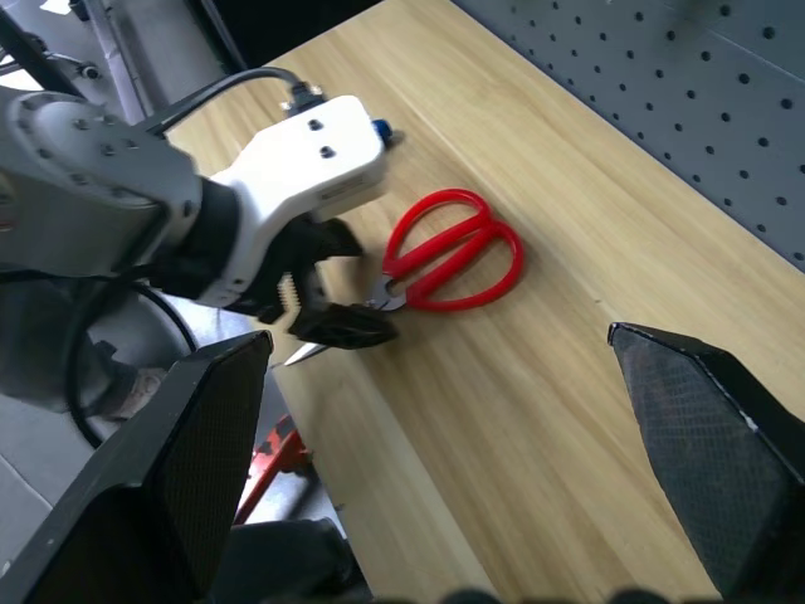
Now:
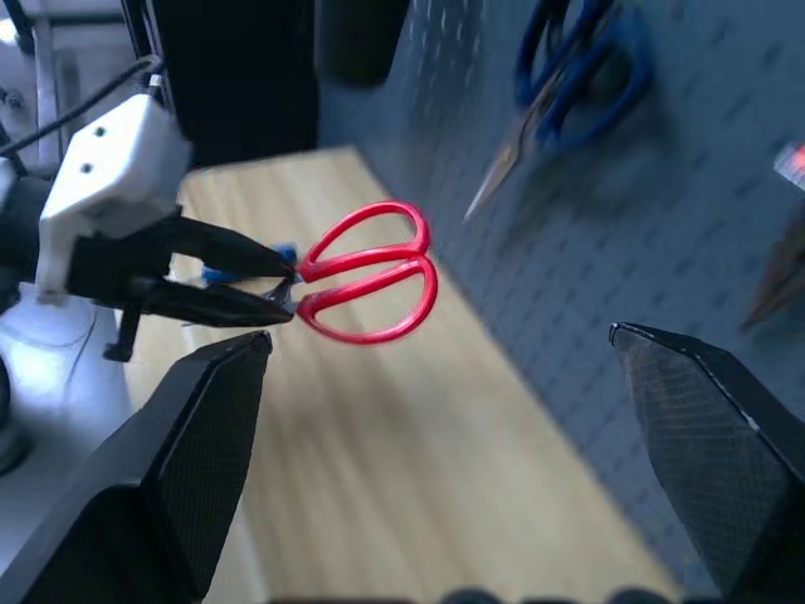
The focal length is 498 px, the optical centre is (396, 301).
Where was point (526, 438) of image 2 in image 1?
[744, 285]
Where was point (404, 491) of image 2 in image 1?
[592, 381]
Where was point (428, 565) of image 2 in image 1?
[644, 466]
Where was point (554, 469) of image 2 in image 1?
[795, 319]
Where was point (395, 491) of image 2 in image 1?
[580, 383]
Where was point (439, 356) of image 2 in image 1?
[598, 206]
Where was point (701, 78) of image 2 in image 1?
out of view
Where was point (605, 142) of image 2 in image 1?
out of view
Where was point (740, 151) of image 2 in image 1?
out of view
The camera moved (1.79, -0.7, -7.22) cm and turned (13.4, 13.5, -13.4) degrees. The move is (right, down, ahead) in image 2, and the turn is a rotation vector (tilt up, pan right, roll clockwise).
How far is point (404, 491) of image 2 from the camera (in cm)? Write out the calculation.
In image 1: (592, 381)
Lens distortion: small
Without the rotation = (592, 381) rotated by (-13.4, -13.5, 13.4) degrees = (438, 530)
Disparity in y = 530 - 491 = 39 px
Pixels from centre = 530 - 301 = 229 px
Depth = (focal length * move down - pixels from centre * move ahead) / disparity = (498 * (-0.7) - 229 * (-7.22)) / 39 = (-348.6 - (-1653.38)) / 39 = 1304.78 / 39 = 33.5 cm
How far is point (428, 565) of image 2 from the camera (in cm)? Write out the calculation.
In image 1: (644, 466)
Lens distortion: small
Without the rotation = (644, 466) rotated by (-13.4, -13.5, 13.4) degrees = (473, 633)
Disparity in y = 633 - 565 = 68 px
Pixels from centre = 633 - 301 = 332 px
Depth = (focal length * move down - pixels from centre * move ahead) / disparity = (498 * (-0.7) - 332 * (-7.22)) / 68 = (-348.6 - (-2397.04)) / 68 = 2048.44 / 68 = 30.1 cm
